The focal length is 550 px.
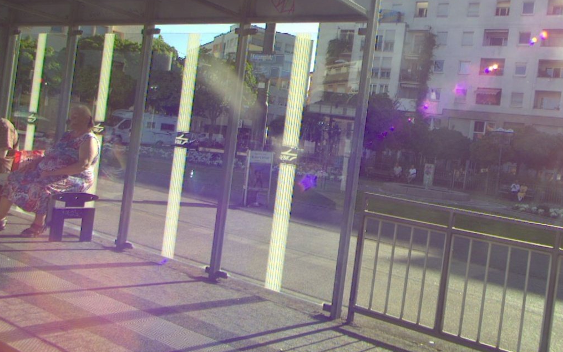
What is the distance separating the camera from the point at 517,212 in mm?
18271

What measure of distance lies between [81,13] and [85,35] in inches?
9.6

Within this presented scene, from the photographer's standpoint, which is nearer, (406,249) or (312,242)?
(312,242)

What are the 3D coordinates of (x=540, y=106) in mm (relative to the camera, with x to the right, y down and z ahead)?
(24878, -6395, 49675)

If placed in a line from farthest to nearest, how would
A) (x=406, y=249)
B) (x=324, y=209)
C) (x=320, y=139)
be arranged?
(x=320, y=139)
(x=324, y=209)
(x=406, y=249)

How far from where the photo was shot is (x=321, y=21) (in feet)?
14.3

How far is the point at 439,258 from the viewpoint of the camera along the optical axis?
369 inches

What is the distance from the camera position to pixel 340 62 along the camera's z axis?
2380 inches

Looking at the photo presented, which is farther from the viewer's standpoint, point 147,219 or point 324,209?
point 324,209

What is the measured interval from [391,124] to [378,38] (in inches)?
1185

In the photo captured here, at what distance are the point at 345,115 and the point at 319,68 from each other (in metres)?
30.2

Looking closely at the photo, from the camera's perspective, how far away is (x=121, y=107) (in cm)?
4830

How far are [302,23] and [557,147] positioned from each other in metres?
35.9

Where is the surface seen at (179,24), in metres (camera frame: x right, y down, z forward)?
(-0.96, -1.42, 5.43)

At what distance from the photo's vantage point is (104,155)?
6166mm

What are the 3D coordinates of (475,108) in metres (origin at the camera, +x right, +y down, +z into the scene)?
(19.09, -6.36, 51.79)

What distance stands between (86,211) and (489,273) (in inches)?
223

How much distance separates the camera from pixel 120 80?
1766 inches

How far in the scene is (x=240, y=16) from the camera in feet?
15.8

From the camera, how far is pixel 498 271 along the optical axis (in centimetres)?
869

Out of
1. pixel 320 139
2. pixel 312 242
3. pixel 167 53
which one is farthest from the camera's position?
pixel 320 139

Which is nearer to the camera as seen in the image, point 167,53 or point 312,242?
point 312,242

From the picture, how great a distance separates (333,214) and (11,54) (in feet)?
25.7
